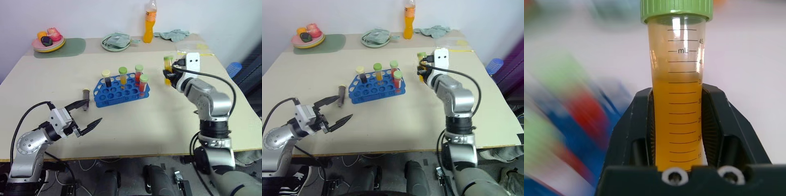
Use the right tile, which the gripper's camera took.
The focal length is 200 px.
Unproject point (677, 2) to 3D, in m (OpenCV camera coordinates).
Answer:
(0.009, -0.037, 0.074)

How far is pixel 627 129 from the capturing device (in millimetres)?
69

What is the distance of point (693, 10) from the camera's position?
2.95 inches

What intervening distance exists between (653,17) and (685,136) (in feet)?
0.180

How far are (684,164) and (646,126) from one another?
0.127ft

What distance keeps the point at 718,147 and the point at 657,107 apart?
3.4cm

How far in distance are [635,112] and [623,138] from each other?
0.042ft

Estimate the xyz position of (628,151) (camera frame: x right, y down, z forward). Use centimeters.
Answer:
(-0.8, 1.7, 6.2)

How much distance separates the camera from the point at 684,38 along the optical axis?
80 millimetres

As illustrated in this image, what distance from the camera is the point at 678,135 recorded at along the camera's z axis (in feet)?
0.297

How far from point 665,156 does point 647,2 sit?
0.231ft

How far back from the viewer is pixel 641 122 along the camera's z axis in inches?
2.78

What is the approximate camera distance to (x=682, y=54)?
81 millimetres

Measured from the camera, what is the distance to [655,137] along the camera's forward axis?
9.3 centimetres

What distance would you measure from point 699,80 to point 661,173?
0.047 m

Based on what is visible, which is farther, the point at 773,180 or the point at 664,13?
the point at 664,13

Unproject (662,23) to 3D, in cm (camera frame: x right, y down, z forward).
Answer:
(0.3, -3.1, 8.0)

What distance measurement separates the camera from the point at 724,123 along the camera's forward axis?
0.224 feet

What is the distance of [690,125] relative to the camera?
0.090 meters

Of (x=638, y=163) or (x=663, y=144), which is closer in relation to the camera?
(x=638, y=163)
